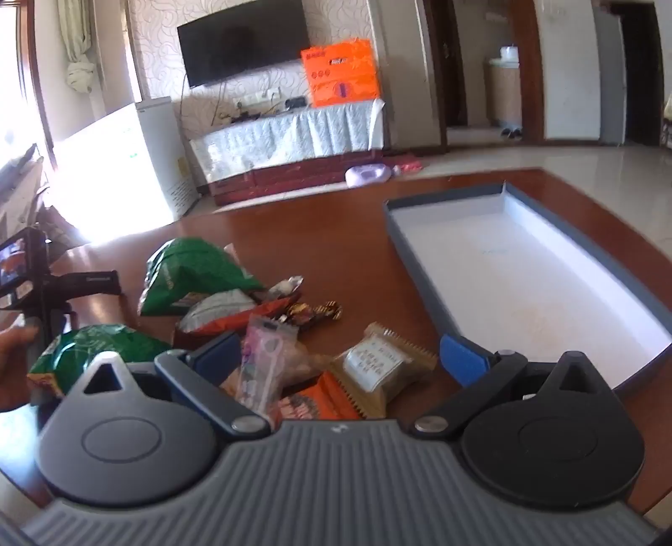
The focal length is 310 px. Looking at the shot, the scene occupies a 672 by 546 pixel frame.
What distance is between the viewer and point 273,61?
1809 mm

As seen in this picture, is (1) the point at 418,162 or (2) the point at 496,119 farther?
(2) the point at 496,119

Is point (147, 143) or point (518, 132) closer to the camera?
point (147, 143)

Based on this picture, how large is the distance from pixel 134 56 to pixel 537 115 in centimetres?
337.9

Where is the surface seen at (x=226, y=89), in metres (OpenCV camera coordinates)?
(-0.848, -1.268, 1.954)

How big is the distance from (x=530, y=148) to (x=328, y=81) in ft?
5.00

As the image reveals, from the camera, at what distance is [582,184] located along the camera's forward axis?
1270 mm

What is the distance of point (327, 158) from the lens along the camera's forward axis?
1.87m

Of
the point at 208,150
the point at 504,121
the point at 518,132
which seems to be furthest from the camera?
the point at 504,121

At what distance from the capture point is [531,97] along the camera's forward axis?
6.614 ft

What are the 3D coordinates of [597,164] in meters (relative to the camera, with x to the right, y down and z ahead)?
(1.675, -0.627, 1.461)

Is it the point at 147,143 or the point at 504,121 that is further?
the point at 504,121

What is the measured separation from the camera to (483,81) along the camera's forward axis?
2.98m

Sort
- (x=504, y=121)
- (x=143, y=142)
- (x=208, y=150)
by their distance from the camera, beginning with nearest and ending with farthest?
(x=143, y=142) → (x=208, y=150) → (x=504, y=121)

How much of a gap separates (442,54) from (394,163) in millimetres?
2107

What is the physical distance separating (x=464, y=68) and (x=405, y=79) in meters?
1.65

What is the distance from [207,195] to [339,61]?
148.2 cm

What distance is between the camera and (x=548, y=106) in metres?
2.04

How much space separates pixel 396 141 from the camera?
2196 mm

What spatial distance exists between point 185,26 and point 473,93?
3.07m

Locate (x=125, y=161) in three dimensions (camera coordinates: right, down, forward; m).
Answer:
(-1.373, -0.629, 1.573)

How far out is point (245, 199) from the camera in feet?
6.62

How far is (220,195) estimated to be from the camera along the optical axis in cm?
199.1
